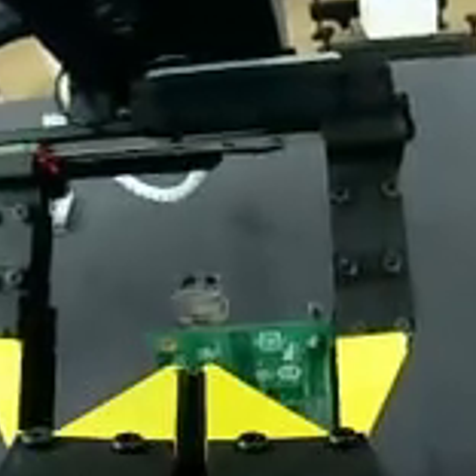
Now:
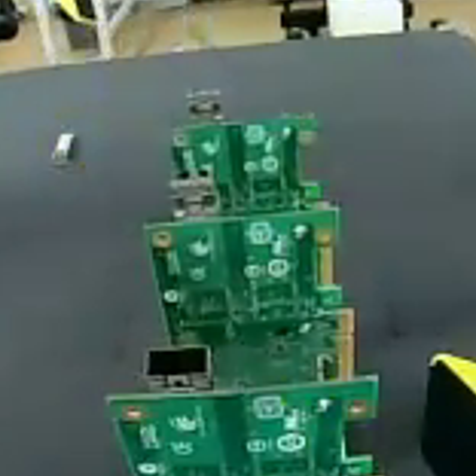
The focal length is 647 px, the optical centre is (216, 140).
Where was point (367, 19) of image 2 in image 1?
[400, 14]
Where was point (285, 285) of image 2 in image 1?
moved
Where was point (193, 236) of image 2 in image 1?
moved
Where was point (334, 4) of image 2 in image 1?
out of view
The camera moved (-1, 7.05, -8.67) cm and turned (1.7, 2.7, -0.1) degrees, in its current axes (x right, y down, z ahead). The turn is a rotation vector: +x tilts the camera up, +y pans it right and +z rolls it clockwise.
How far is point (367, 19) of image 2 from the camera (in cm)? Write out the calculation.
Same point in image 1: (400, 14)
Lens distortion: too large to triangulate
Estimated depth ≈ 242.9 cm
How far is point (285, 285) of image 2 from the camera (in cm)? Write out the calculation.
Same point in image 1: it moved, so can't triangulate
Estimated depth ≈ 22.2 cm
